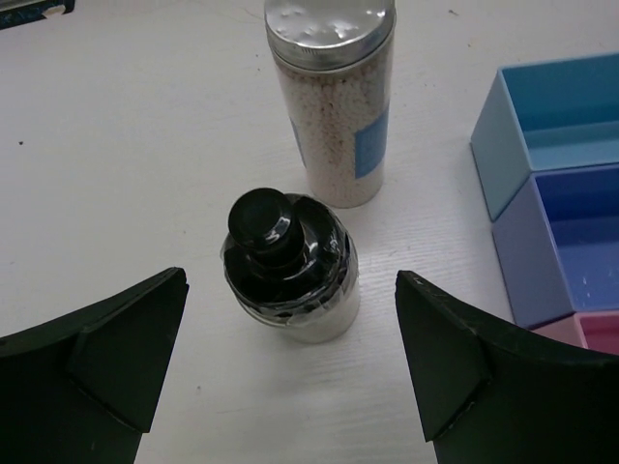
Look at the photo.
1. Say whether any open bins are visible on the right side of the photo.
Yes, there are.
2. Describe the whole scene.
A container with a shiny black top sits between two dark gripper fingers on a pale surface. Behind it stands a taller cylinder with a silver lid and pale, grainy-looking contents. Open bins in shades of blue and pink are at the right edge.
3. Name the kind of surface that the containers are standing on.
A plain whitish tabletop
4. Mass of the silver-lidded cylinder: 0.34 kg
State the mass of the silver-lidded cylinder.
0.34 kg
5. What distance separates the tall white shaker at pixel (333,105) from the spot at (384,143) (inches)?
2.8
